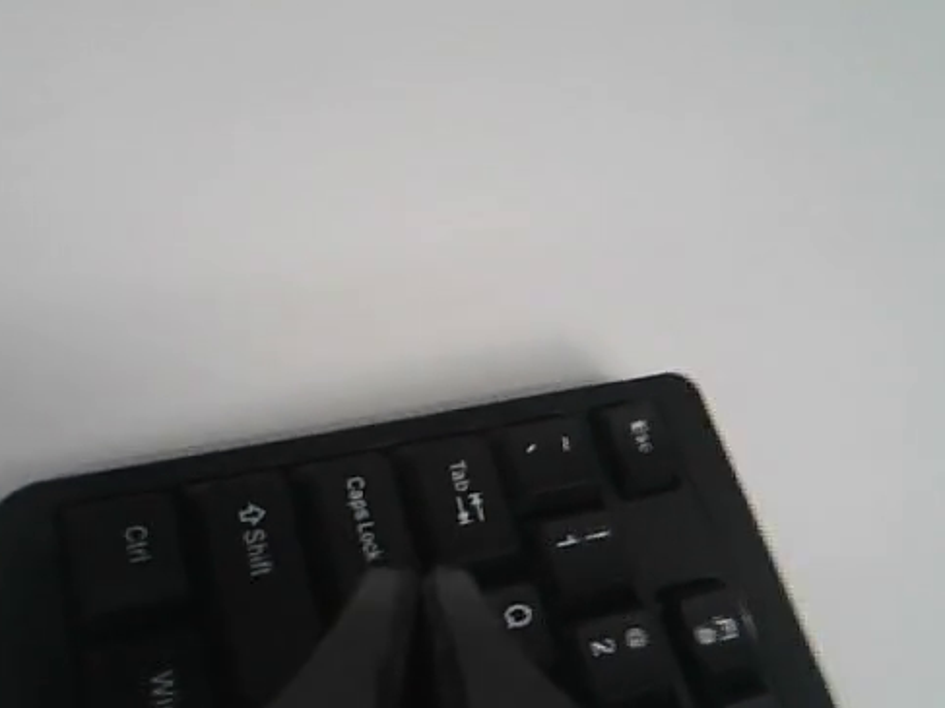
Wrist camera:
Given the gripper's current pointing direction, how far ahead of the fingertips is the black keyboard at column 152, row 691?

2.2 cm

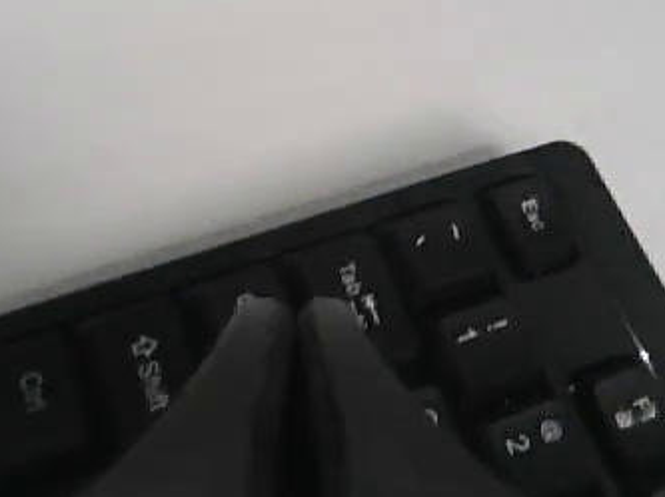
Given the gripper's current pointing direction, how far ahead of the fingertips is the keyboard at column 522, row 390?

4.3 cm

